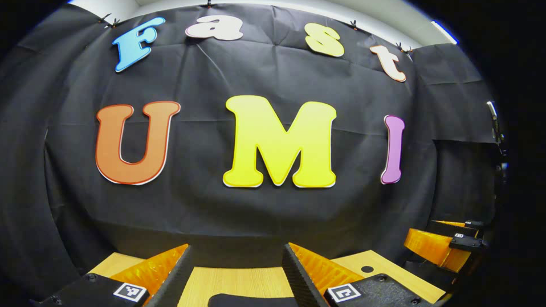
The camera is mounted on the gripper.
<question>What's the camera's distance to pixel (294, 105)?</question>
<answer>493mm</answer>
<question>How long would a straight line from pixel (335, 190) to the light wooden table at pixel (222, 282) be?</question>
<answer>479mm</answer>
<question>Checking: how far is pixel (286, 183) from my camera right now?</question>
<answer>480mm</answer>
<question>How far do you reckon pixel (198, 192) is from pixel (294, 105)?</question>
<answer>370mm</answer>
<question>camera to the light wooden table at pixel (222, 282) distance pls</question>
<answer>411mm</answer>
